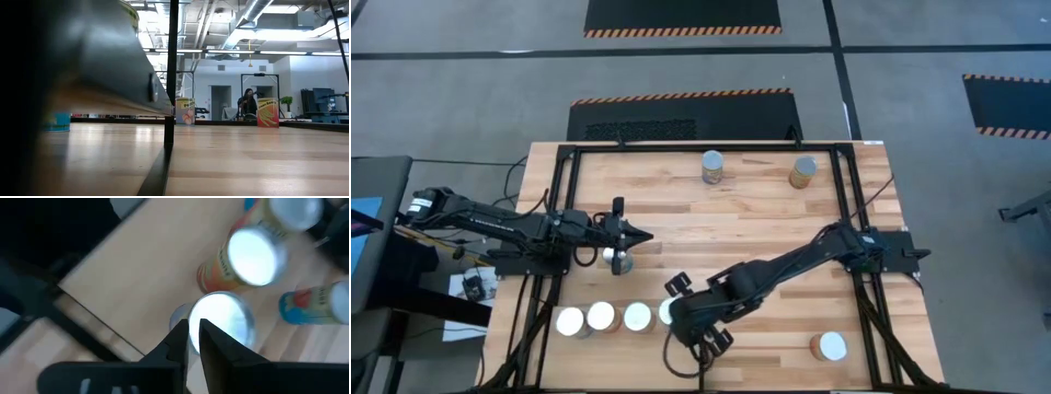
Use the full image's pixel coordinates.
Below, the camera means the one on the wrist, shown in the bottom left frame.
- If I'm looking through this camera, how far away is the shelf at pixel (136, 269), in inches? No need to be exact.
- 9 inches
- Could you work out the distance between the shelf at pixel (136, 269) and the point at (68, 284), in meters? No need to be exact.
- 0.09 meters
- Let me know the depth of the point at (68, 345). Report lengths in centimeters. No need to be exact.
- 25 centimeters
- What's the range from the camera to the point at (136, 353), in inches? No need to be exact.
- 10 inches
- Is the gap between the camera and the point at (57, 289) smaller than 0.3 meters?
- Yes
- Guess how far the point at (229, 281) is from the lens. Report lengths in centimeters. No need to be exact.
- 18 centimeters
